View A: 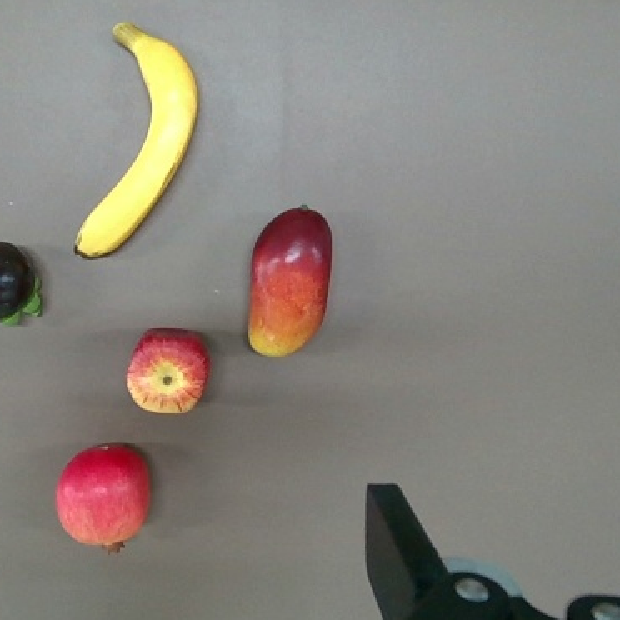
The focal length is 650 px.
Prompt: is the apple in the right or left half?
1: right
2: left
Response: 2

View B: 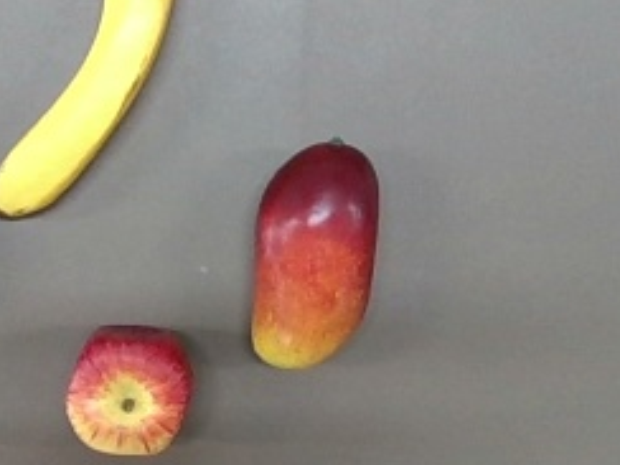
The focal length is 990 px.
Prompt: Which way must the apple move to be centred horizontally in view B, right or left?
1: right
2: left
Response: 1

